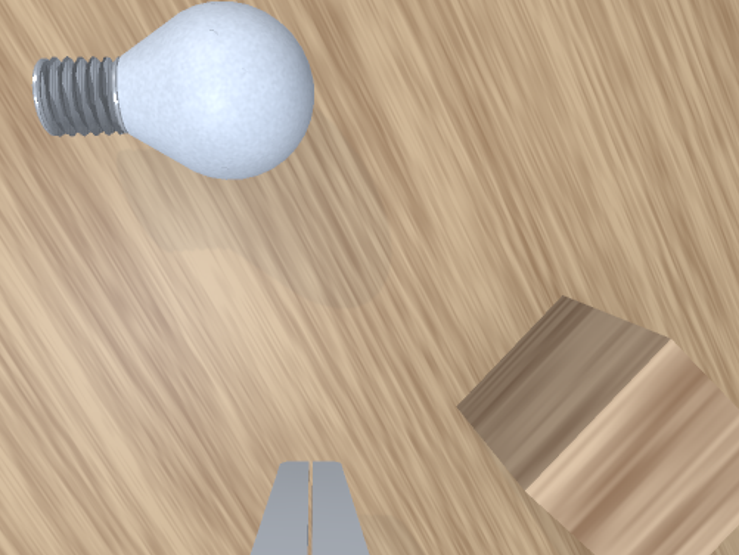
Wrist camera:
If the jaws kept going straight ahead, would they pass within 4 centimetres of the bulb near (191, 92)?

No

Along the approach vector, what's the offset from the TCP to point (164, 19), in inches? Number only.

1.4

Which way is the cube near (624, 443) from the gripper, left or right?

right

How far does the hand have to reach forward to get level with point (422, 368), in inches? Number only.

0.9

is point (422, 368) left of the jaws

No

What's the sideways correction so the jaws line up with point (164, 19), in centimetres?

left: 2.9

